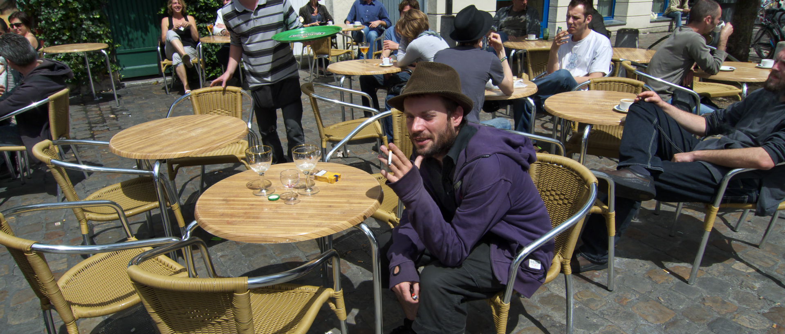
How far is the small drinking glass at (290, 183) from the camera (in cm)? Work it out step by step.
Edges: (289, 169), (289, 204)
Physical size ≈ 17.9 cm
Size in pixels = 204 − 169 = 35 px
Focal length ≈ 480 px
Depth = focal length × physical size / size in pixels = 480 × 17.9 / 35 = 245.5 cm
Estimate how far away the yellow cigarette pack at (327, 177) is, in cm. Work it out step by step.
Edges: (314, 174), (340, 179)
Physical size ≈ 14.2 cm
Size in pixels = √((340 − 314)² + (179 − 174)²) = 26 px
Depth = focal length × physical size / size in pixels = 480 × 14.2 / 26 = 262.2 cm
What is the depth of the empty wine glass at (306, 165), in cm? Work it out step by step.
Edges: (306, 144), (306, 195)
Physical size ≈ 26.8 cm
Size in pixels = 195 − 144 = 51 px
Depth = focal length × physical size / size in pixels = 480 × 26.8 / 51 = 252.2 cm
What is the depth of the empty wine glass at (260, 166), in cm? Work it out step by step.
Edges: (258, 145), (261, 196)
Physical size ≈ 26.7 cm
Size in pixels = √((261 − 258)² + (196 − 145)²) = 51 px
Depth = focal length × physical size / size in pixels = 480 × 26.7 / 51 = 251.3 cm
